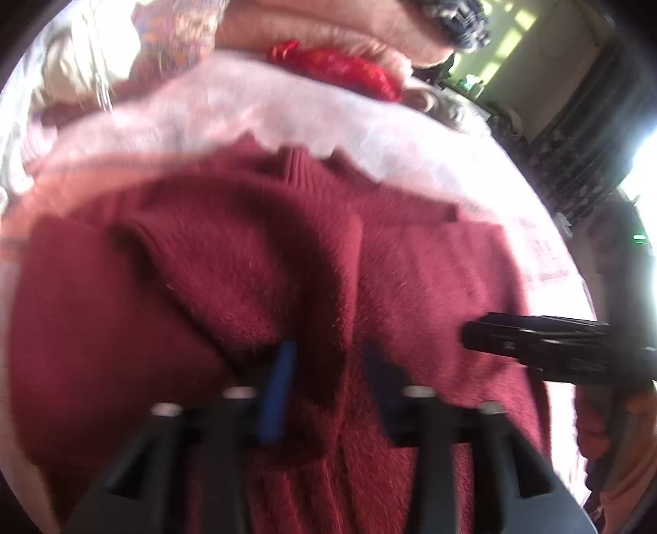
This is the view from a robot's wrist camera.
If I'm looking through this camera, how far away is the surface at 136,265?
Around 12 centimetres.
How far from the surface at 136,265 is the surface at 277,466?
Looks like 14 centimetres.
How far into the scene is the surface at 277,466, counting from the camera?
I'd estimate 10 centimetres.
